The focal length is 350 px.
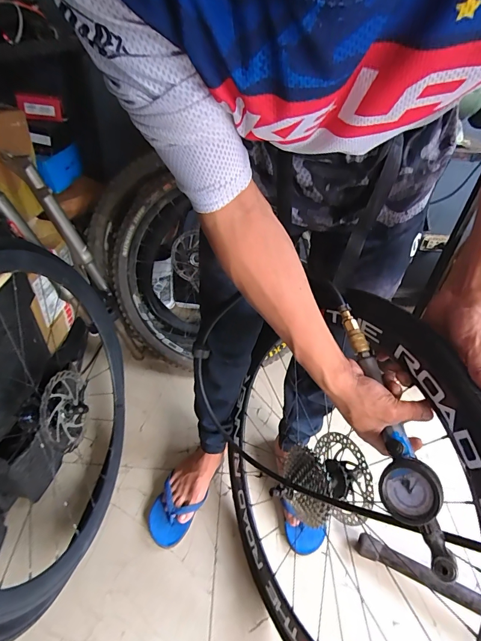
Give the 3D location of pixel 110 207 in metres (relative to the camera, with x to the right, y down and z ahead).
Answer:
(-0.395, -0.344, 1.076)

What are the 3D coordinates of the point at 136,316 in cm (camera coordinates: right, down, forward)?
(-32.8, -1.2, 111.4)

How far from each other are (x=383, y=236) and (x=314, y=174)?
14.1 cm

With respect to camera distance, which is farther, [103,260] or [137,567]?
[103,260]

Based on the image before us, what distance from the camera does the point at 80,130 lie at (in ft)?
3.583

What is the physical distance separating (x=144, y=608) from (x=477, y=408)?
758 millimetres

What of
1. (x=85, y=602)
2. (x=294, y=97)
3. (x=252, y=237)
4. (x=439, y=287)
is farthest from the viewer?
(x=439, y=287)

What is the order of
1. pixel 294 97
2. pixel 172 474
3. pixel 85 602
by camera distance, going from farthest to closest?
pixel 172 474 → pixel 85 602 → pixel 294 97

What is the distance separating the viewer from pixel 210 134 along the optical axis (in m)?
0.290

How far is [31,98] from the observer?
0.972 m

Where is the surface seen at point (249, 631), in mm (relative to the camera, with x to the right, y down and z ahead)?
(18, 630, 718)

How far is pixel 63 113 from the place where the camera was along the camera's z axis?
1046 mm

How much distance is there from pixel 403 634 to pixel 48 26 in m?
1.606

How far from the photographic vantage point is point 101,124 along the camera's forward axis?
43.50 inches

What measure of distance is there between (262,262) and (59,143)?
3.244ft

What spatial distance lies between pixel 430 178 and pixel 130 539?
3.086ft

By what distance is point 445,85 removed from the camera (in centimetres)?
24.9

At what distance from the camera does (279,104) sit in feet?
0.843

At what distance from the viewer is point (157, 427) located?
106.2 cm

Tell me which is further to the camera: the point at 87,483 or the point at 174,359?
the point at 174,359

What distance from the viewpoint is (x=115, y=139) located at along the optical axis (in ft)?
3.735

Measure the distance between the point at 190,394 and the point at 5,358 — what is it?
54.8 cm
